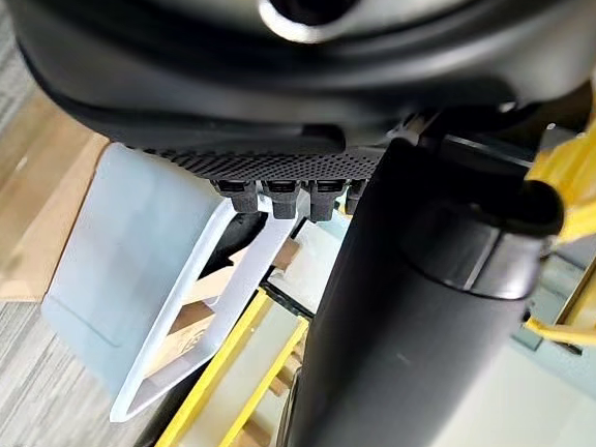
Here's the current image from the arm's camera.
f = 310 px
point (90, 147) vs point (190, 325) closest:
point (90, 147)
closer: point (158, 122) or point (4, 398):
point (158, 122)
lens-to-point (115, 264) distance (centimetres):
58
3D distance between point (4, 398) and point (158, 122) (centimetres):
123
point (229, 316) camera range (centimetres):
87
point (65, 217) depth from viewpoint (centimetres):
60
